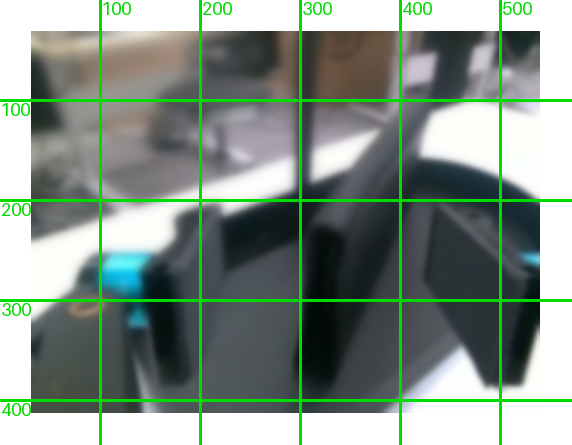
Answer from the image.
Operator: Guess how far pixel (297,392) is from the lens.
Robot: about 192 millimeters
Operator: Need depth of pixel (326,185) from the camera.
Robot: about 316 millimeters
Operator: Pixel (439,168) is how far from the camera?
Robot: about 339 millimeters
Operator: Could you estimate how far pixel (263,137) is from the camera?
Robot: about 2170 millimeters
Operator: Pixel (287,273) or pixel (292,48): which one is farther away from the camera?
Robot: pixel (292,48)
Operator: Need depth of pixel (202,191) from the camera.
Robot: about 406 millimeters
